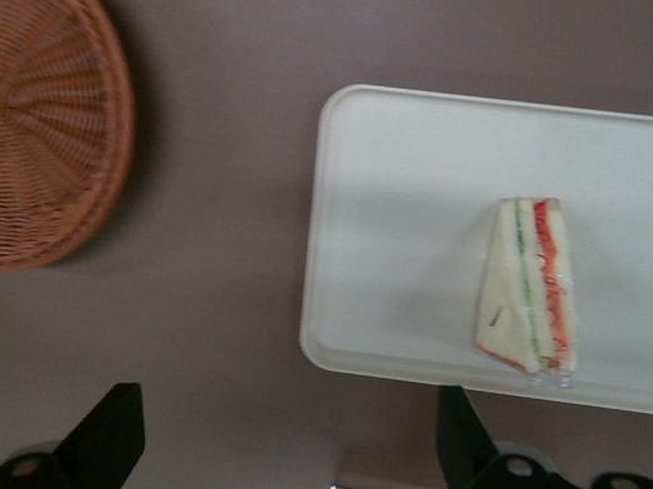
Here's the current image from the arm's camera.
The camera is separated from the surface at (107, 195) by 16 in.
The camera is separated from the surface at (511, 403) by 19 in.
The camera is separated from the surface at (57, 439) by 22 in.
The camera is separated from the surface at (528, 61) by 15 in.
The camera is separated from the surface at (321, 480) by 21 in.
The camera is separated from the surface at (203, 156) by 17 in.
